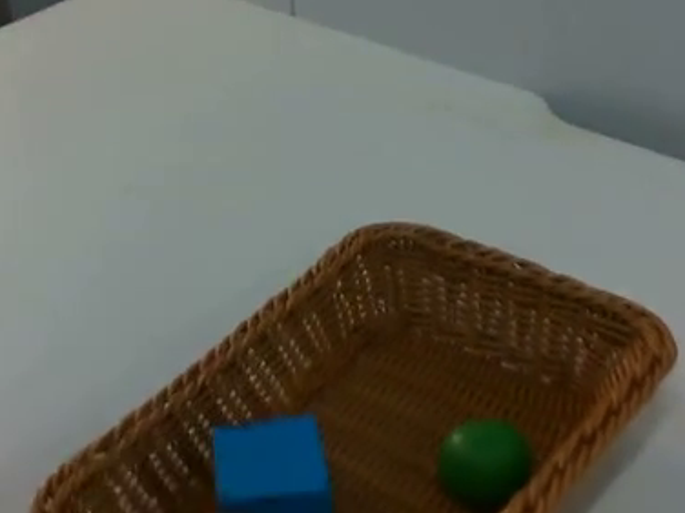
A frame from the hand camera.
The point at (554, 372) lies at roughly 61.6 centimeters from the camera.
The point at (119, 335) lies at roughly 67.6 centimeters from the camera.
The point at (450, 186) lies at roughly 81.4 centimeters from the camera.
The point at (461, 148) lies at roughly 85.8 centimeters from the camera.
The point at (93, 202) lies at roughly 80.4 centimeters from the camera.
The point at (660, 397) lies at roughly 62.8 centimeters from the camera.
